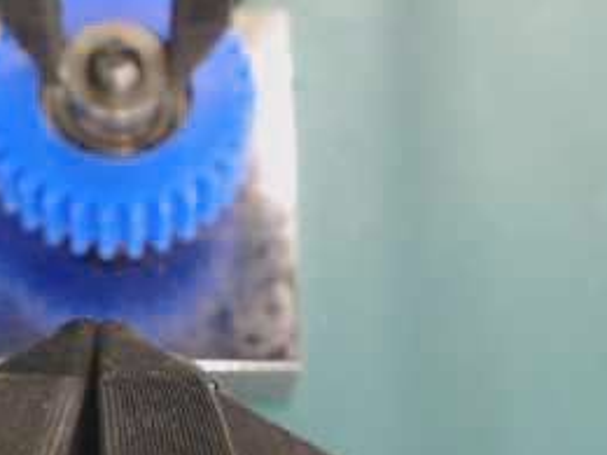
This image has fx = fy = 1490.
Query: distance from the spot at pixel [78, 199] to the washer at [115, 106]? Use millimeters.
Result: 20 millimeters
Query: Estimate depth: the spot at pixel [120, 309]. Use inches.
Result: 12.5 inches
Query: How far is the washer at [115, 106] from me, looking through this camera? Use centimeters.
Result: 28.9 centimeters
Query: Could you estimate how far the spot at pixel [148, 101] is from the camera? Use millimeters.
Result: 291 millimeters
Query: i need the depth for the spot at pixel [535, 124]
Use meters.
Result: 0.367 meters
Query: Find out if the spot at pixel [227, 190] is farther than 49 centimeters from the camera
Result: No
